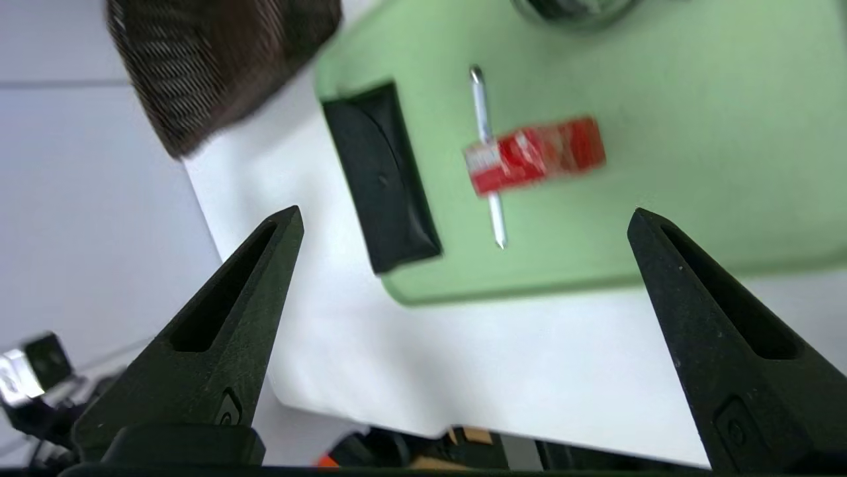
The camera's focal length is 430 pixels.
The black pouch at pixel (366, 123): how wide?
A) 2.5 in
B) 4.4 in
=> A)
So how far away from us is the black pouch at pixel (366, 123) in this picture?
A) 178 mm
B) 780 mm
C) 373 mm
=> C)
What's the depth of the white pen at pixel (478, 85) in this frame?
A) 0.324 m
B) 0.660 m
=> A)
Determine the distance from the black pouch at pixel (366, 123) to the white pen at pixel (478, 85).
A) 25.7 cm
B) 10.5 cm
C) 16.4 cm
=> B)
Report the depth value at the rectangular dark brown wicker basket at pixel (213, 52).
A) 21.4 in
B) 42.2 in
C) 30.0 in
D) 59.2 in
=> A)
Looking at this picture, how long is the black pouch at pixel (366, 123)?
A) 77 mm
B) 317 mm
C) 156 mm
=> C)
